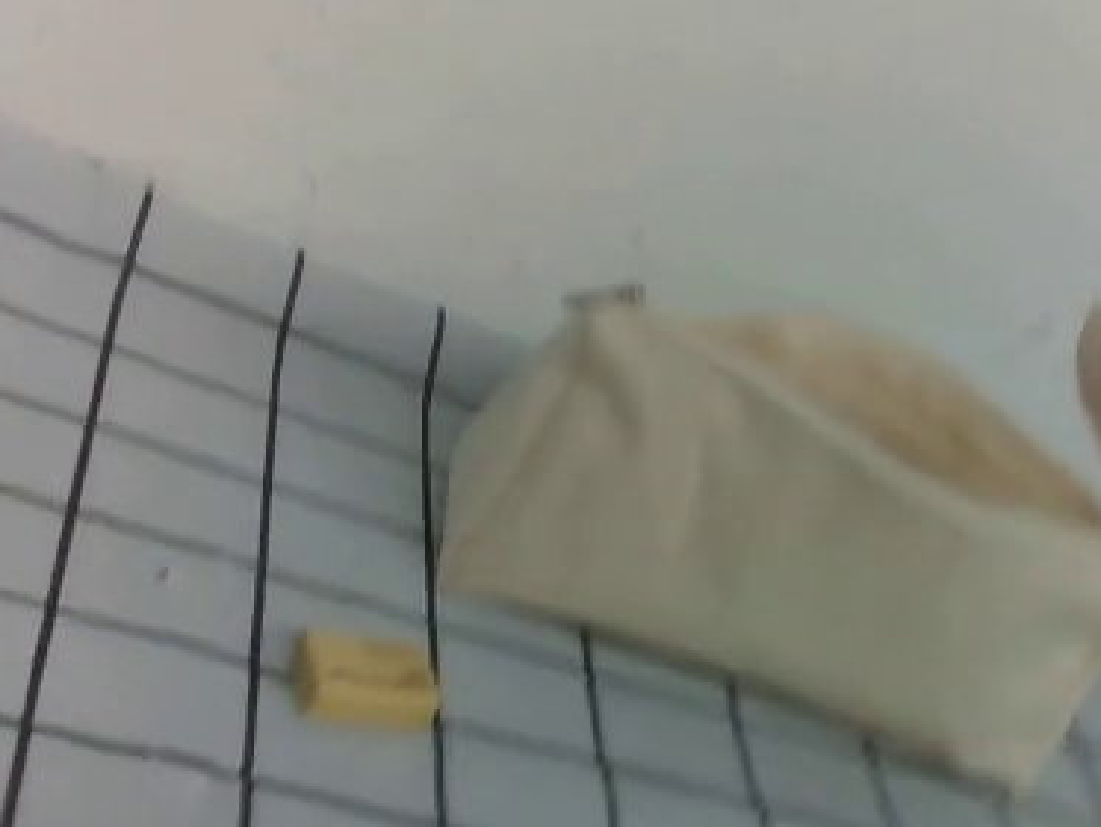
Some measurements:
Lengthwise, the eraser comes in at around 1.3 inches.
